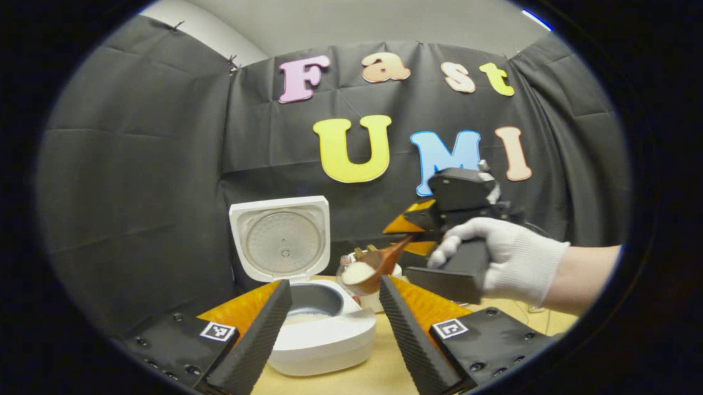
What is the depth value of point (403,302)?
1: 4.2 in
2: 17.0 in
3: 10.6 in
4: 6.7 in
1
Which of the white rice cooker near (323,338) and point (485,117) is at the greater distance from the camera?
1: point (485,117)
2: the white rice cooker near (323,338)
1
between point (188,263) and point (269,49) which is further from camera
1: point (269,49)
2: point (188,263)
1
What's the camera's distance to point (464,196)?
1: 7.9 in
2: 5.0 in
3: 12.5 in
1
